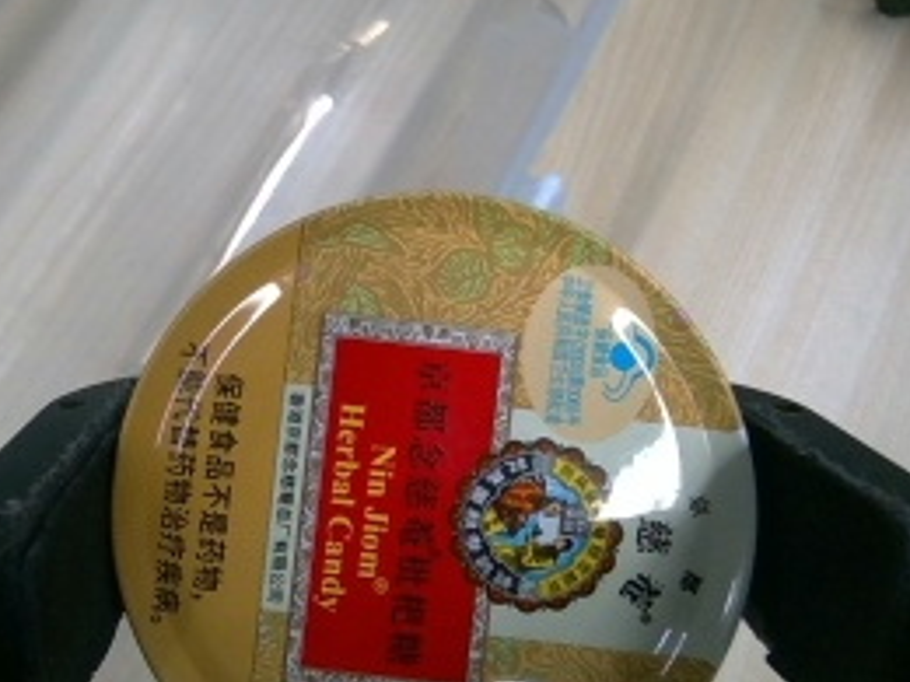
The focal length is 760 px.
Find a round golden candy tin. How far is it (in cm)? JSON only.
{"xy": [435, 519], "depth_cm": 7.9}
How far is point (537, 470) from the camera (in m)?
0.079
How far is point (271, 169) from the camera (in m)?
0.260
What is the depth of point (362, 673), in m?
0.078
